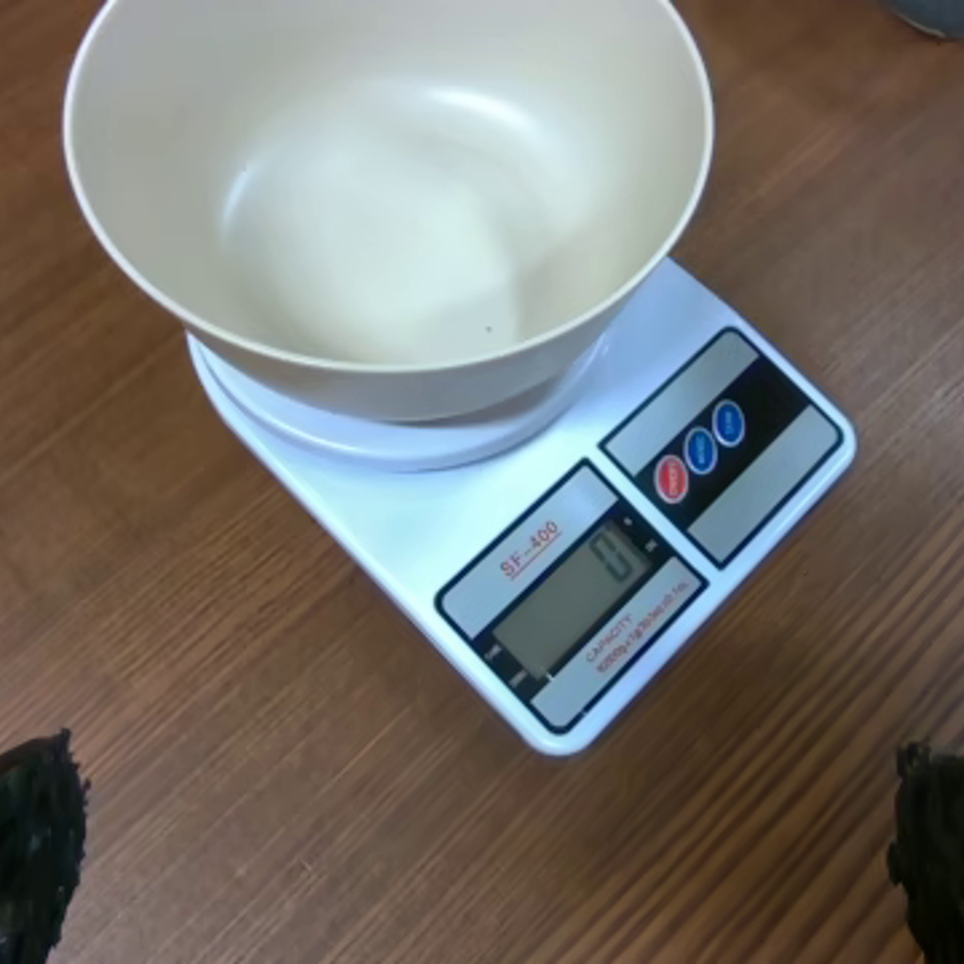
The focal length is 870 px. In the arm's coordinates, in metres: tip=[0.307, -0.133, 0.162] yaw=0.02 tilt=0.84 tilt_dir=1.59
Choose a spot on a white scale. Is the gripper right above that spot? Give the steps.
White scale: pixel (560, 523)
Spot straight below the gripper: (492, 820)
Gap right in the picture ≈ 0.020 m
Gap up in the picture ≈ 0.087 m
Picture right, in the arm's axes = (cos(yaw), sin(yaw)) = (cos(0.02), sin(0.02)) = (1.000, 0.020)
Picture up, in the arm's axes = (-sin(yaw), cos(yaw)) = (-0.020, 1.000)
Move = gap right × picture right + gap up × picture up = 0.020 × (1.000, 0.020) + 0.087 × (-0.020, 1.000) = (0.018, 0.087) m
New position = tip + move = (0.307, -0.133) + (0.018, 0.087) = (0.325, -0.046) m
Distance to move = √(0.018² + 0.087²) = 0.089 m
Lined up (within 0.02 m)? 0.089 ≥ 0.02, so no
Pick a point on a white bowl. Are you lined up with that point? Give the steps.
White bowl: pixel (386, 178)
Spot straight below the gripper: (492, 820)
Gap right in the picture ≈ -0.040 m
Gap up in the picture ≈ 0.199 m
Picture right, in the arm's axes = (cos(yaw), sin(yaw)) = (cos(0.02), sin(0.02)) = (1.000, 0.020)
Picture up, in the arm's axes = (-sin(yaw), cos(yaw)) = (-0.020, 1.000)
Move = gap right × picture right + gap up × picture up = -0.040 × (1.000, 0.020) + 0.199 × (-0.020, 1.000) = (-0.044, 0.198) m
New position = tip + move = (0.307, -0.133) + (-0.044, 0.198) = (0.263, 0.065) m
Distance to move = √((-0.044)² + 0.198²) = 0.203 m
Lined up (within 0.02 m)? 0.203 ≥ 0.02, so no
